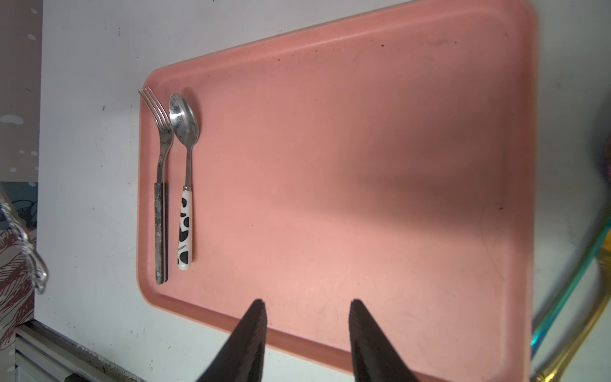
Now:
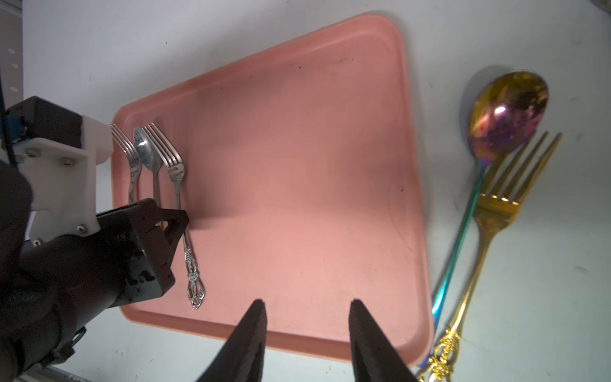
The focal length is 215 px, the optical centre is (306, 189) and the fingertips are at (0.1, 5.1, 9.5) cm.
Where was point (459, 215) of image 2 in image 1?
[572, 248]
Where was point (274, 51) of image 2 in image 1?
[354, 22]
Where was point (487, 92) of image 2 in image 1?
out of view
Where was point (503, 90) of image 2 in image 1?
out of view
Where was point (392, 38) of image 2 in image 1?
[516, 19]
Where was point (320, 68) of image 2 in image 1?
[410, 49]
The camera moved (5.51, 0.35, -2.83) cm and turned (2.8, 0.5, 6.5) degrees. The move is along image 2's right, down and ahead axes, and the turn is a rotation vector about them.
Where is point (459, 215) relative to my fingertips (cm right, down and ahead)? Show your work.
In image 1: (572, 248)
Lens distortion: small
With the camera's turn undone = (572, 248) rotated by (-2.8, -0.5, -6.5) degrees = (576, 228)
Shift in x = 576 − 459 = 117 px
Pixels from centre = 576 − 306 = 270 px
Depth = (focal length × move right − pixels from centre × move ahead) / shift = (215 × 5.51 − 270 × (-2.83)) / 117 = (1184.65 − (-764.1)) / 117 = 1948.75 / 117 = 16.7 cm
Right of the camera = (x − centre x) × depth / focal length = (459 − 306) × 16.7 / 215 = 11.9 cm
Down from the camera = (y − centre y) × depth / focal length = (215 − 189) × 16.7 / 215 = 2.0 cm
Offset = (right, down, depth) − fingertips = (11.9, 2.0, 16.7) − (0.1, 5.1, 9.5) = (11.8, -3.1, 7.2) cm
Between the fingers? no
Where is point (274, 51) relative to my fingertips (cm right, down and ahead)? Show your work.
In image 1: (354, 22)
Lens distortion: small
With the camera's turn undone = (354, 22) rotated by (-2.8, -0.5, -6.5) degrees = (332, 34)
Shift in x = 332 − 274 = 58 px
Pixels from centre = 332 − 306 = 26 px
Depth = (focal length × move right − pixels from centre × move ahead) / shift = (215 × 5.51 − 26 × (-2.83)) / 58 = (1184.65 − (-73.58)) / 58 = 1258.23 / 58 = 21.7 cm
Right of the camera ≈ -3.2 cm
Down from the camera ≈ -13.1 cm
Offset = (right, down, depth) − fingertips = (-3.2, -13.1, 21.7) − (0.1, 5.1, 9.5) = (-3.3, -18.2, 12.2) cm
Between the fingers? no
